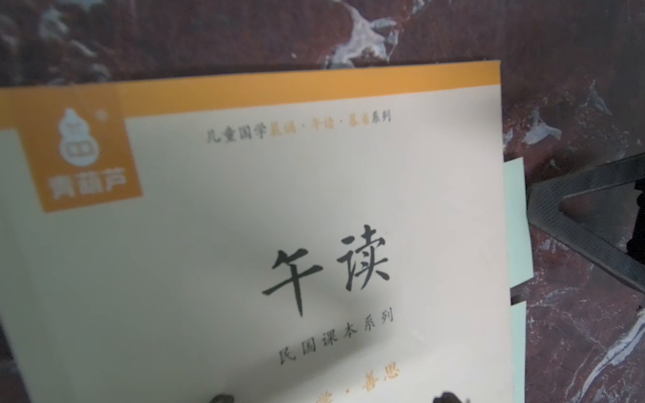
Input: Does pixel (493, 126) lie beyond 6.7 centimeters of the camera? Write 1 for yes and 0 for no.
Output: 1
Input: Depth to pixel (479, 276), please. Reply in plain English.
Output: It's about 13.1 centimeters away.
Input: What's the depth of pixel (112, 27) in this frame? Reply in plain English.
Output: Maybe 8.1 centimeters.
